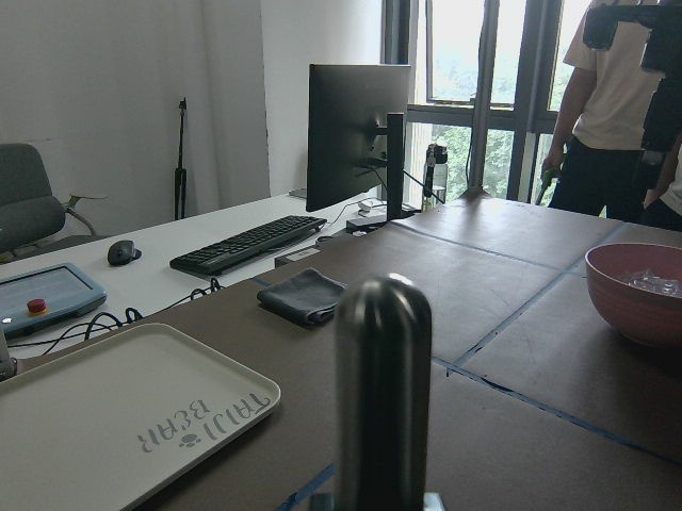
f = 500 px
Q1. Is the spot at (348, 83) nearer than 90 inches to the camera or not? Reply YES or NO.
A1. YES.

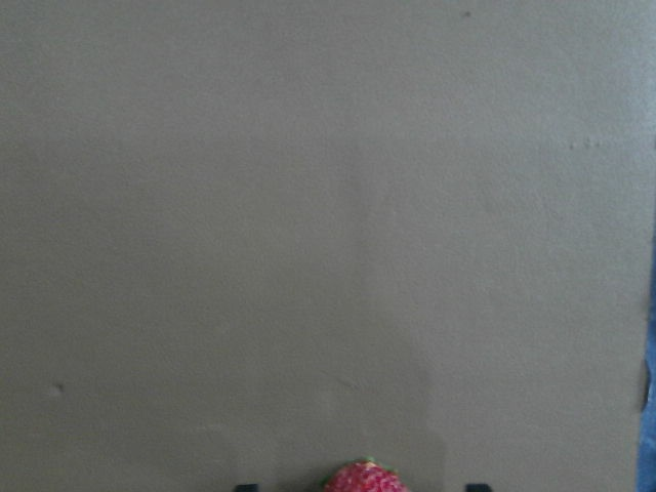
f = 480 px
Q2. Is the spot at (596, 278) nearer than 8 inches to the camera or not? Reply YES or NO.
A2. YES.

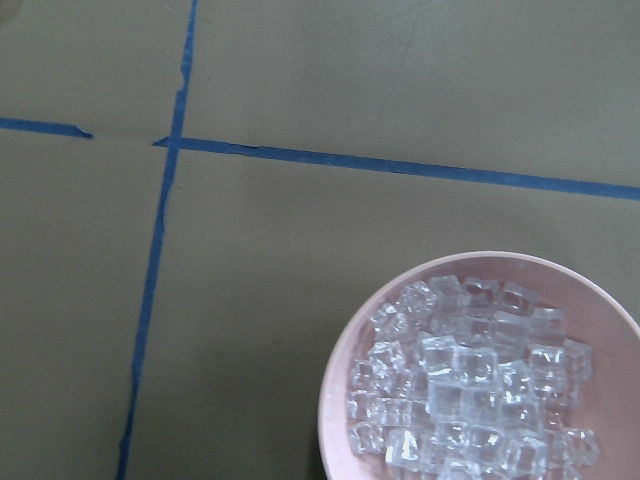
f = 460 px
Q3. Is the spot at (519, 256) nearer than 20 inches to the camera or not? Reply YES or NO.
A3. YES.

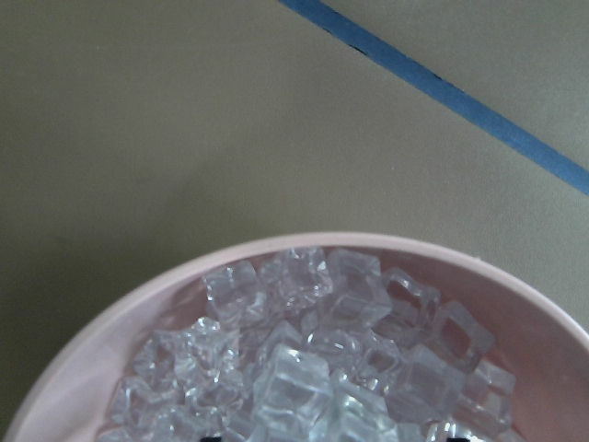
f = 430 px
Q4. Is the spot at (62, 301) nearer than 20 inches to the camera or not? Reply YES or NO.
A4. YES.

